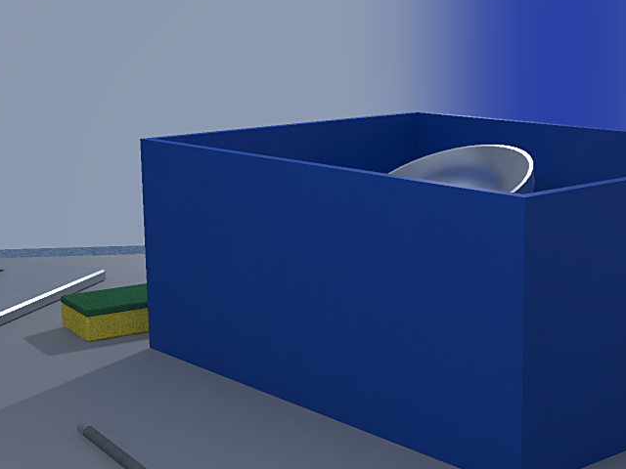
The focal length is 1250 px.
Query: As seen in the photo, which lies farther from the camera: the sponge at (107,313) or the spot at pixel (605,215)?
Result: sponge at (107,313)
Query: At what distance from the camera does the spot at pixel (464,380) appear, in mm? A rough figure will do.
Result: 730
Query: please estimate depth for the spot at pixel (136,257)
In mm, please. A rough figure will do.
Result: 1361
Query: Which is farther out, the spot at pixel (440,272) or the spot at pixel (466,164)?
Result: spot at pixel (466,164)
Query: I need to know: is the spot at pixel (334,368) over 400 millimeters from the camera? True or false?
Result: true
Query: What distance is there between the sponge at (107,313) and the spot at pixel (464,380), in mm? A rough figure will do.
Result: 400
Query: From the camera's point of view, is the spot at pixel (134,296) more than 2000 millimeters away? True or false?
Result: false
